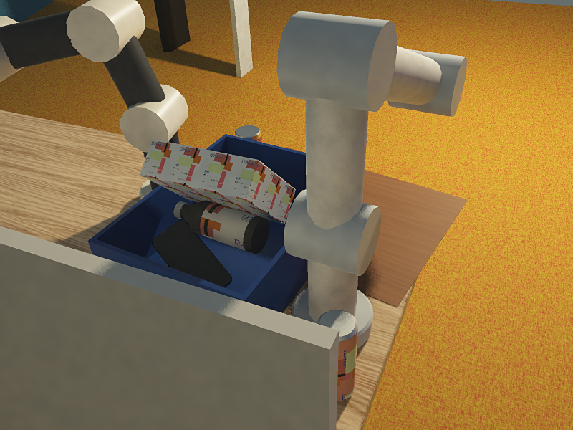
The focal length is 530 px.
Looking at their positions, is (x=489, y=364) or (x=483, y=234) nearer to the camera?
(x=489, y=364)

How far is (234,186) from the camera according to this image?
2.651 ft

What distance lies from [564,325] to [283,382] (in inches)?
63.49

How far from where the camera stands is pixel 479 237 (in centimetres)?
213.2

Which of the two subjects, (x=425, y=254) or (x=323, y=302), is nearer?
(x=323, y=302)

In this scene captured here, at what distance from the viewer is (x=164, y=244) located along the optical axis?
0.932 m

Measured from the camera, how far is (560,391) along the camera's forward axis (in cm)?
155.6

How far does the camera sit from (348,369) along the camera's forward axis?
70.5 centimetres

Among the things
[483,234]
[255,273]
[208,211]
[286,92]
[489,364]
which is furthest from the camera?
[483,234]

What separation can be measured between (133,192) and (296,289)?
0.489m

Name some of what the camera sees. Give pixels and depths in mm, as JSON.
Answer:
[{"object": "bottle", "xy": [225, 224], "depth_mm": 879}, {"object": "phone", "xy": [190, 254], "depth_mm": 924}, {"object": "box", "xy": [218, 179], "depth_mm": 823}]

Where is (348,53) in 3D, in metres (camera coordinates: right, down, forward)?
(0.064, -0.167, 0.551)

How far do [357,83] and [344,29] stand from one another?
0.193ft

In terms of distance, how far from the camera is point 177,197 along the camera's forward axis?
1.034 meters

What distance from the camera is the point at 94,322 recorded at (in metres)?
0.527

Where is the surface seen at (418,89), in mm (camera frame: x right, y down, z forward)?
(189, -179, 763)

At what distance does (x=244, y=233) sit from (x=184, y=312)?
41.7cm

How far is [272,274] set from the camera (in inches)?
31.60
